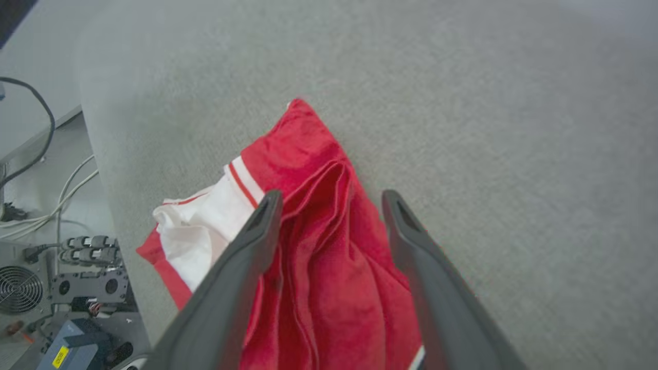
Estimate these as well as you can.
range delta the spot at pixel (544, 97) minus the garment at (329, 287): 5 cm
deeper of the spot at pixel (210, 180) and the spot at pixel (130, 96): the spot at pixel (130, 96)
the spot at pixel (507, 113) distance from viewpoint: 18 cm
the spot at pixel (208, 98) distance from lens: 24 cm
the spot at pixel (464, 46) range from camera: 22 cm
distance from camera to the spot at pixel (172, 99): 25 cm
